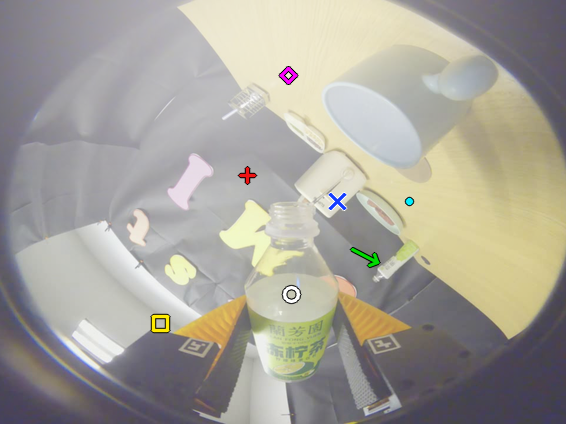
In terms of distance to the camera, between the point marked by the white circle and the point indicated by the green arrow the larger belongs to the point indicated by the green arrow.
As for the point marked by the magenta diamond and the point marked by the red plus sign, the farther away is the point marked by the red plus sign.
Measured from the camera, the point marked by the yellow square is 1104 mm away.
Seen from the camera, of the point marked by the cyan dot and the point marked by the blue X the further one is the point marked by the blue X.
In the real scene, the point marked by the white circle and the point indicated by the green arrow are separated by 846 mm, point to point.
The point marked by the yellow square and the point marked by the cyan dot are 1948 mm apart.
